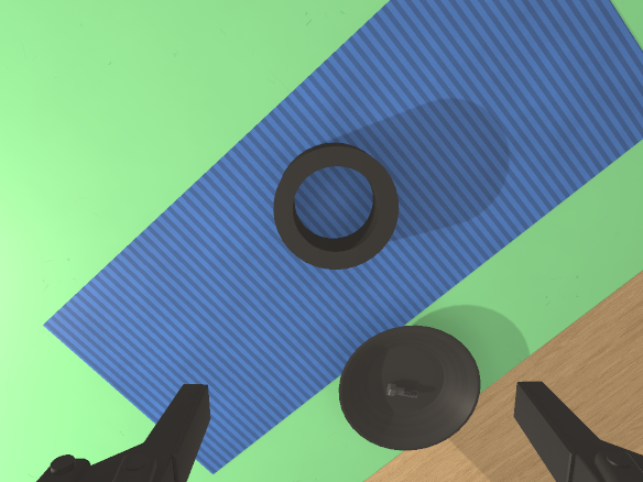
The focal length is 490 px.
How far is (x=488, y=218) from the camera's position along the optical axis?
0.48 m

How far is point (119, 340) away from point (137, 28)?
1.000 ft

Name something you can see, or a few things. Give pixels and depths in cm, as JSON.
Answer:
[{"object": "bolt", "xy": [400, 391], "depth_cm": 51.1}, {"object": "plate", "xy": [414, 370], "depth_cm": 51.6}]

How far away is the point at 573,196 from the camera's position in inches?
18.72

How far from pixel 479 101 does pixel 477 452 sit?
1.17m

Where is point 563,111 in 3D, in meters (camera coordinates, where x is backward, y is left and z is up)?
(-0.454, -0.223, 0.120)

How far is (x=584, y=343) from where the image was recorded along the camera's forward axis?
4.098 ft

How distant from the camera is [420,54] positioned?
0.44 meters

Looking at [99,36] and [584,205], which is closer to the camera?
[99,36]

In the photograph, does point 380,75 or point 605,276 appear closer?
point 380,75

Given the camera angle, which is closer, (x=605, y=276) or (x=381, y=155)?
(x=381, y=155)

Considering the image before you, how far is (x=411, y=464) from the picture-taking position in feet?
4.38

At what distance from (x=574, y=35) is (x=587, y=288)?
24.5 centimetres

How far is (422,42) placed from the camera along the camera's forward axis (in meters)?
0.44

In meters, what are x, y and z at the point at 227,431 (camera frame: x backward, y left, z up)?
(-0.536, 0.105, -0.212)

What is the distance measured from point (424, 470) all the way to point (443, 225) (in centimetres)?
109.3

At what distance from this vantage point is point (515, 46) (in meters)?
0.44

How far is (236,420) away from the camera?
0.53 m
